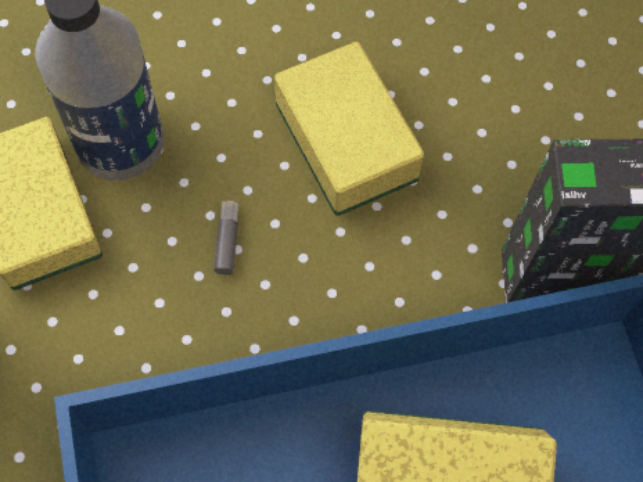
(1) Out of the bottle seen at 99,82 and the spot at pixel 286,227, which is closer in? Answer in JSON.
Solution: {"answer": "bottle seen at 99,82"}
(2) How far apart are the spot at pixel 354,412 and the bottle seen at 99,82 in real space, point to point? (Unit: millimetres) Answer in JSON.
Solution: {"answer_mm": 268}
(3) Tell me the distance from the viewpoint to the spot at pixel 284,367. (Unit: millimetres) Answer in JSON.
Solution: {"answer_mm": 619}
